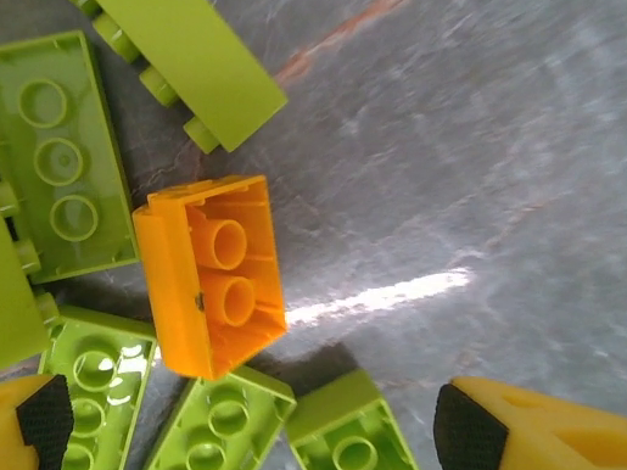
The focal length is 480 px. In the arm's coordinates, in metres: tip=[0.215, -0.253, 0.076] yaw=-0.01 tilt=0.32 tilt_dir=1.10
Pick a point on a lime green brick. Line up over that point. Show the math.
Lime green brick: at (157, 16)
Where the gripper would land: (234, 326)
Offset right in the image: about -0.016 m
Offset up in the image: about 0.078 m
Image right, in the arm's axes = (cos(yaw), sin(yaw)) = (cos(-0.01), sin(-0.01)) = (1.000, -0.010)
Image up, in the arm's axes = (-sin(yaw), cos(yaw)) = (0.010, 1.000)
Move = offset right * image right + offset up * image up = -0.016 * (1.000, -0.010) + 0.078 * (0.010, 1.000) = (-0.015, 0.078) m
New position = tip + move = (0.215, -0.253) + (-0.015, 0.078) = (0.200, -0.175) m
Length of the move = sqrt((-0.015)^2 + 0.078^2) = 0.079 m
Lined up before moving (within 0.02 m)? 0.079 >= 0.02, so no
